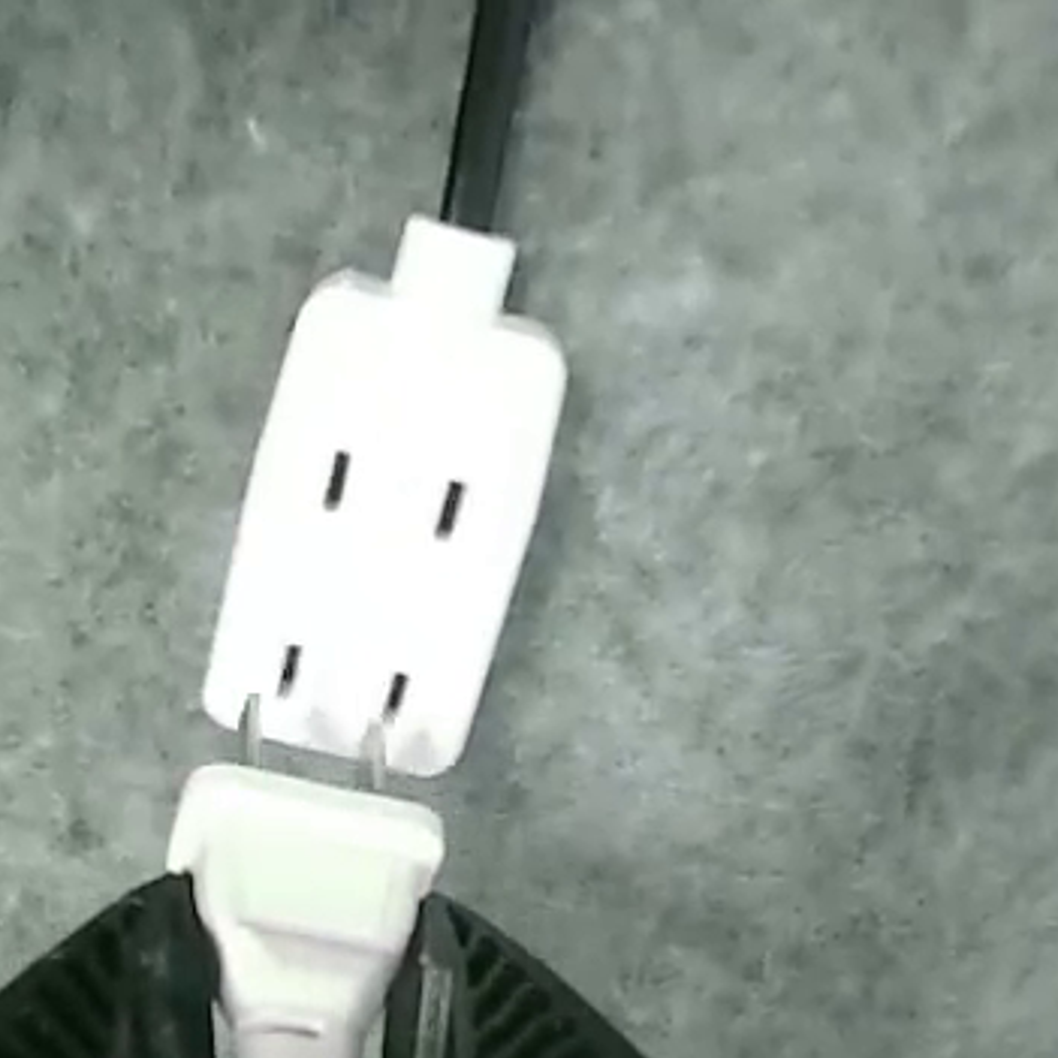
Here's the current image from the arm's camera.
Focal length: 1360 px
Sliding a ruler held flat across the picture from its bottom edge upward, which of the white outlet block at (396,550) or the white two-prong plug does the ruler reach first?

the white two-prong plug

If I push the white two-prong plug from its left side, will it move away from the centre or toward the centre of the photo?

toward the centre

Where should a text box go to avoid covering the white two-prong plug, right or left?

right

